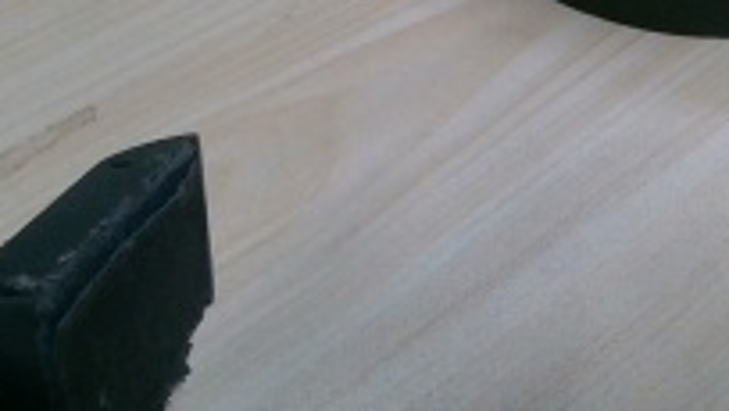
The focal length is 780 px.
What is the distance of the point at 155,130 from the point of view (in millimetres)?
203

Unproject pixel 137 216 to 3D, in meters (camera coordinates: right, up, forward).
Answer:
(-0.022, -0.001, 0.081)

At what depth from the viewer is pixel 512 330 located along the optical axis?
16.0cm

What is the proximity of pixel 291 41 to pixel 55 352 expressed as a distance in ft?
0.500

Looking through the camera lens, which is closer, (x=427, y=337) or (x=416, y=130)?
(x=427, y=337)

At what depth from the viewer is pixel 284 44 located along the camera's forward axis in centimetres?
20.9

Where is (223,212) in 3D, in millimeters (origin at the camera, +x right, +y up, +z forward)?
(-32, -1, 187)

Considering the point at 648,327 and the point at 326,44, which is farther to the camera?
the point at 326,44

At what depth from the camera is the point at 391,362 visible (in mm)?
162

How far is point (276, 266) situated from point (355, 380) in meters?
0.032

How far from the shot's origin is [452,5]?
205mm

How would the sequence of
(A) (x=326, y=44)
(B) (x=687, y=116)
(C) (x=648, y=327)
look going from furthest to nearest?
(A) (x=326, y=44) > (B) (x=687, y=116) > (C) (x=648, y=327)

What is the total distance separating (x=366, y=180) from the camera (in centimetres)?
18.4

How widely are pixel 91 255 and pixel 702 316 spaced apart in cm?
12.4

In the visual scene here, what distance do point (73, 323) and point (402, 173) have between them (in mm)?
120

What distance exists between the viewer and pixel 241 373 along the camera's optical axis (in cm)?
16.7

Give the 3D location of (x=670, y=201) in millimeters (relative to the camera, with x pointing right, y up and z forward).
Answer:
(68, 1, 166)

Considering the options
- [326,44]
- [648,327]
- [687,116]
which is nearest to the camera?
[648,327]

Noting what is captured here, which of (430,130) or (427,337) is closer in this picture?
(427,337)

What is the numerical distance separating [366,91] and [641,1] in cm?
7.3

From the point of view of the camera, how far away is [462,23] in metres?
0.201

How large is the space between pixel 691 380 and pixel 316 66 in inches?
4.62

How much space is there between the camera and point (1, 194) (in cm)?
20.2
